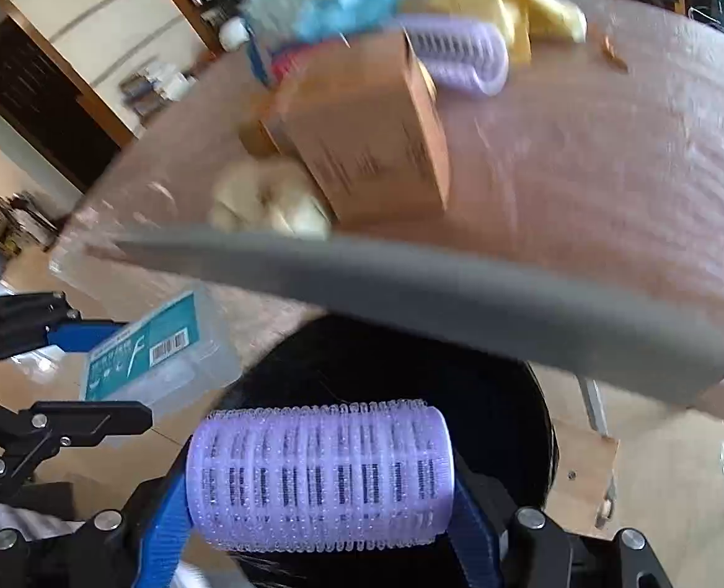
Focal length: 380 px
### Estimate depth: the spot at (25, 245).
268.5 cm

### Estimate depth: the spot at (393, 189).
14.0 cm

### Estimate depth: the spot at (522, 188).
14.1 cm

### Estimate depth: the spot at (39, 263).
240.4 cm

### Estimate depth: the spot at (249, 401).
27.1 cm

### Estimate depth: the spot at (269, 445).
9.3 cm

